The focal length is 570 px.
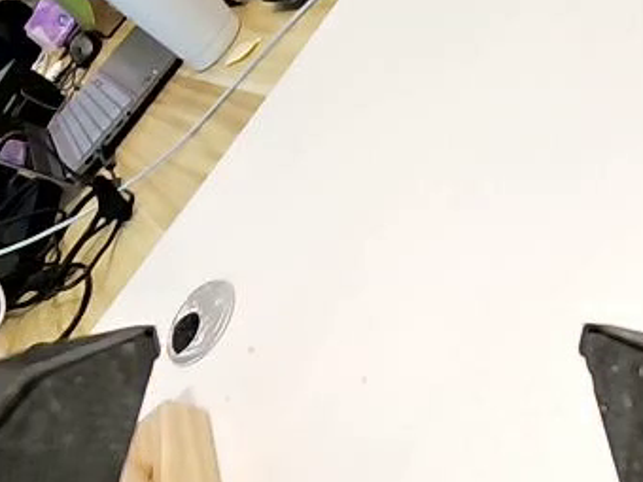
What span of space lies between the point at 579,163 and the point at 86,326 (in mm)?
414

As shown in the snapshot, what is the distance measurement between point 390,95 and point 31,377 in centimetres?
30.5

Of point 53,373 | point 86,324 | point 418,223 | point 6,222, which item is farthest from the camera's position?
point 6,222

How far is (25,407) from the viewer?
0.222 feet

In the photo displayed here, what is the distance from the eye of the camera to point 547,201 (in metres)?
0.223

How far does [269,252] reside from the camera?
34.4 cm

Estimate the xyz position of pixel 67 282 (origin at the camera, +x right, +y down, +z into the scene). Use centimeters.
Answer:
(-24.2, 4.2, 57.1)

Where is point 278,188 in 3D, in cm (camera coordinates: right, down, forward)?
(-2.7, -3.3, 37.8)

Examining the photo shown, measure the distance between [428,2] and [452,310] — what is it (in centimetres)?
23.9

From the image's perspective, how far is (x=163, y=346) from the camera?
0.369 meters

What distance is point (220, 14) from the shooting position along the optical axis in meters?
0.615

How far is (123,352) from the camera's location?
0.091 meters

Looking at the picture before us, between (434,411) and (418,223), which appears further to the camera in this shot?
(418,223)

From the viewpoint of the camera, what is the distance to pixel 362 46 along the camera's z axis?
41.0 centimetres

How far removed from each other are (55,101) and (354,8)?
2.847 feet

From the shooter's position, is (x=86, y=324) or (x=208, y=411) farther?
(x=86, y=324)

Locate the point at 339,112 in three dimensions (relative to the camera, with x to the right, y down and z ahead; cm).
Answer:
(1.2, -8.2, 38.1)

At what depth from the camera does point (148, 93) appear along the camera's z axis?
2.435 ft

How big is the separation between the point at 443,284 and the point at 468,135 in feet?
0.277

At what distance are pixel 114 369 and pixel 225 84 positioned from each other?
53.6 centimetres

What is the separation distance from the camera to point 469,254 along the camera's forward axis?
0.768 ft

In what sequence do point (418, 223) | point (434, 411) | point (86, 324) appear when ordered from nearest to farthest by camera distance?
1. point (434, 411)
2. point (418, 223)
3. point (86, 324)

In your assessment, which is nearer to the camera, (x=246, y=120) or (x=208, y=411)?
(x=208, y=411)
